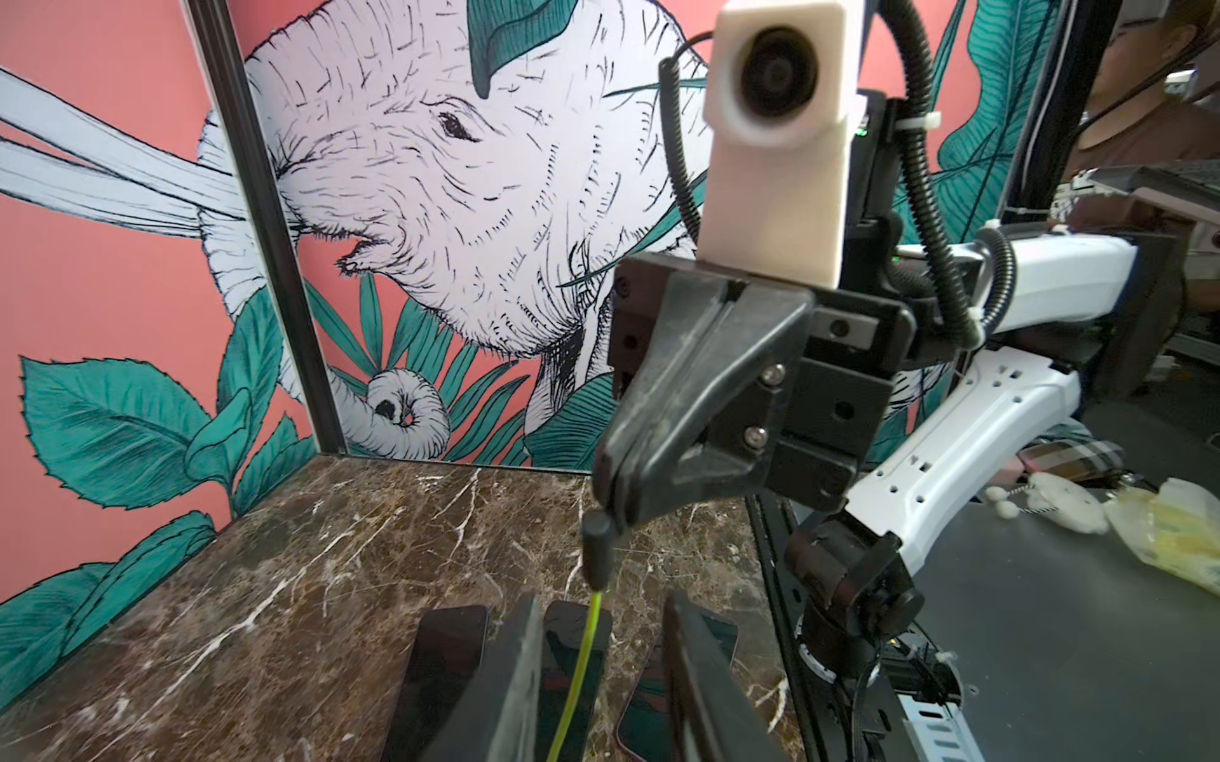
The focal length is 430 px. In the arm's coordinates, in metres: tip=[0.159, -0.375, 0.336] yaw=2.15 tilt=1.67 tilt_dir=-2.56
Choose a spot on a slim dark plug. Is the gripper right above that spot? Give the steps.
Slim dark plug: at (597, 547)
Where the gripper would land: below the image
Gap right in the image: about 0.000 m
Gap up in the image: about 0.005 m
Image right, in the arm's axes = (cos(yaw), sin(yaw)) = (cos(2.15), sin(2.15)) = (-0.547, 0.837)
Image up, in the arm's axes = (-sin(yaw), cos(yaw)) = (-0.837, -0.547)
Move = gap right * image right + gap up * image up = 0.000 * (-0.547, 0.837) + 0.005 * (-0.837, -0.547) = (-0.004, -0.003) m
Target = tip + move = (0.159, -0.375) + (-0.004, -0.003) = (0.155, -0.378) m
Length of the move = sqrt((-0.004)^2 + (-0.003)^2) = 0.005 m
Lined up (within 0.02 m)? 0.005 < 0.02, so yes
